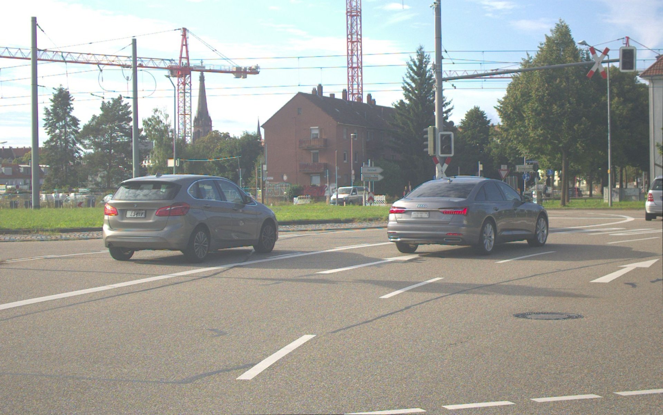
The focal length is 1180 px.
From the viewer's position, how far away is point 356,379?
9.06 m

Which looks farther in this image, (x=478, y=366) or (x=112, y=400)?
(x=478, y=366)

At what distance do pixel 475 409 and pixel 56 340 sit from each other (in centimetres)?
478

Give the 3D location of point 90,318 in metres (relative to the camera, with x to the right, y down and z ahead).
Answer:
(-2.60, 1.25, 12.89)

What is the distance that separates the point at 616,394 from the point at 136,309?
6864 millimetres

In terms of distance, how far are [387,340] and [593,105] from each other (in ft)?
218

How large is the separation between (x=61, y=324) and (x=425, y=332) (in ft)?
12.3

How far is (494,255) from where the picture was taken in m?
22.0

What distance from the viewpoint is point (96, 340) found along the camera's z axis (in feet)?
36.4

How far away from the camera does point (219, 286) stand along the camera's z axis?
1664cm

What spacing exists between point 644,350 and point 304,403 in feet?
12.9

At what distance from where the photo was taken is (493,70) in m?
47.2

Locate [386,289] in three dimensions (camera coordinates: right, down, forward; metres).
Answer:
(0.78, 1.18, 16.25)

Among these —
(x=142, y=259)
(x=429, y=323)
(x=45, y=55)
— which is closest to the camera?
(x=429, y=323)

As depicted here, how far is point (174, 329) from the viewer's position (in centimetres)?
1193

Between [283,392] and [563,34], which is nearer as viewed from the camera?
[283,392]

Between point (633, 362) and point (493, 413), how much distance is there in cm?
258

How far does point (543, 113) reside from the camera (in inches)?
2996

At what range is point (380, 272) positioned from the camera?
734 inches

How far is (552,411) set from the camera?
313 inches

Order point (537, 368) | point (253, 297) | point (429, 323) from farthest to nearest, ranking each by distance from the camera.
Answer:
point (253, 297) → point (429, 323) → point (537, 368)

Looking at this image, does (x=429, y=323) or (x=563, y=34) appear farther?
(x=563, y=34)

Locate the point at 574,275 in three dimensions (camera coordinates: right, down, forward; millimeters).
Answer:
(3749, 1097, 18135)
